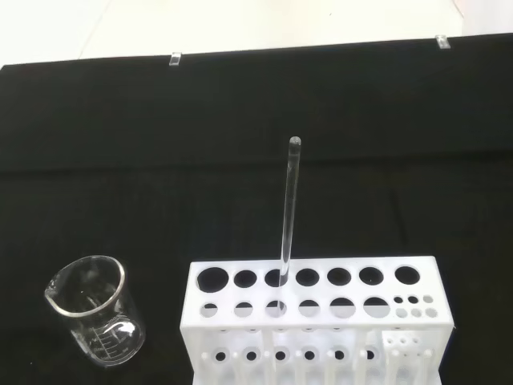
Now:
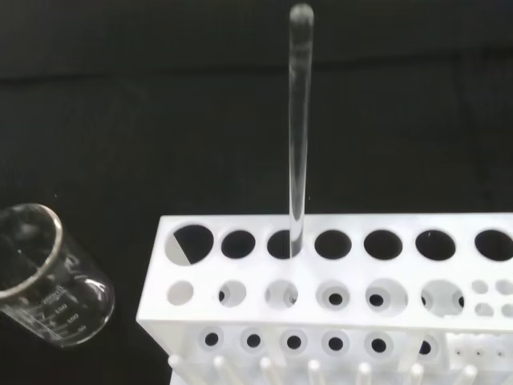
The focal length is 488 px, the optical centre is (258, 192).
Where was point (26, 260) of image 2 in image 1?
[87, 298]
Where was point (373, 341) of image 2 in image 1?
[336, 352]
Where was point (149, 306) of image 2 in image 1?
[188, 319]
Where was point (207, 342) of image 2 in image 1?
[217, 358]
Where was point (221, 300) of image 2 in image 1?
[236, 314]
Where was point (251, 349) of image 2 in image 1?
[250, 361]
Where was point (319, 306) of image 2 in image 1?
[300, 314]
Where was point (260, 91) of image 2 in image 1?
[247, 182]
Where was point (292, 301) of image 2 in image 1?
[283, 313]
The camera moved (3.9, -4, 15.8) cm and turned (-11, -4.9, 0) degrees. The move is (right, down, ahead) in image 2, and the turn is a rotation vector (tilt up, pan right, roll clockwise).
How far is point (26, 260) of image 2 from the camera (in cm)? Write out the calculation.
Same point in image 1: (87, 298)
Lens distortion: small
Without the rotation = (87, 298) rotated by (11, 4.9, 0) degrees = (136, 201)
Parallax in x = 136 - 26 = 110 px
Pixels from centre = 136 - 258 = -122 px
Depth = (focal length * move right - pixels from centre * move ahead) / parallax = (488 * 3.9 - (-122) * 15.8) / 110 = (1903.2 - (-1927.6)) / 110 = 3830.8 / 110 = 34.8 cm
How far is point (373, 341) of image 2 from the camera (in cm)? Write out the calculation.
Same point in image 1: (336, 352)
Lens distortion: small
Without the rotation = (336, 352) rotated by (11, 4.9, 0) degrees = (375, 255)
Parallax in y = 255 - 341 = -86 px
Pixels from centre = 255 - 192 = 63 px
Depth = (focal length * move down - pixels from centre * move ahead) / parallax = (488 * (-4) - 63 * 15.8) / (-86) = (-1952 - 995.4) / (-86) = -2947.4 / (-86) = 34.3 cm
